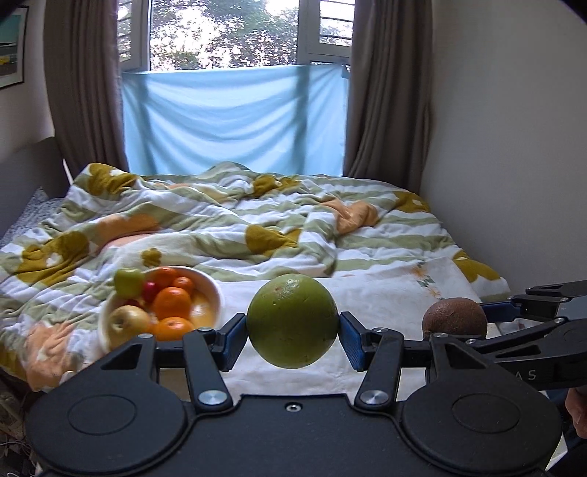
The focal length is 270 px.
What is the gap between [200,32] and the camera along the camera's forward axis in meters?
1.017

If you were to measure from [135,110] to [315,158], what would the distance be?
109.3 cm

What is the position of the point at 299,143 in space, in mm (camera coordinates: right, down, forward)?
(34, -636, 1452)

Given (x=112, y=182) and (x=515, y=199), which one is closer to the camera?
(x=515, y=199)

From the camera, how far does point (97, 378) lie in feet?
0.192

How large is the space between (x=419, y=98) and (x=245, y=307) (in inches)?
52.39

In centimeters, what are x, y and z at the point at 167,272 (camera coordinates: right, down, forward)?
(-19.3, 2.4, 38.9)

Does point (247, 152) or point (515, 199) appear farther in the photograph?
point (247, 152)

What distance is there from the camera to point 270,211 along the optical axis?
1021 millimetres

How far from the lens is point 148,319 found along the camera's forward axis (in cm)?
30.4

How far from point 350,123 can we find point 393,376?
4.719ft

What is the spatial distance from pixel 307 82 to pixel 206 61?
561 millimetres

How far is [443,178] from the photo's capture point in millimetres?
1130

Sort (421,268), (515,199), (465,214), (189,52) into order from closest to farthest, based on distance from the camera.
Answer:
(421,268) → (515,199) → (465,214) → (189,52)

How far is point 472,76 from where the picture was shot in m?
0.756

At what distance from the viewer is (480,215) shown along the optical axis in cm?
89.7

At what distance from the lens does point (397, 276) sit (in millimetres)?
477

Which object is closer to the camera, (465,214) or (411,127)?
(465,214)

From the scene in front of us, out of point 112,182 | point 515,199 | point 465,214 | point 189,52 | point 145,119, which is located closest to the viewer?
point 515,199

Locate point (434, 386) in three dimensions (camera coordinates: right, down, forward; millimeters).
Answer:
(38, 35, 61)

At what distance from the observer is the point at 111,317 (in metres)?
0.282

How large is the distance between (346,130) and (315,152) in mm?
240

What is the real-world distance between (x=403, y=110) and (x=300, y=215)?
854 mm
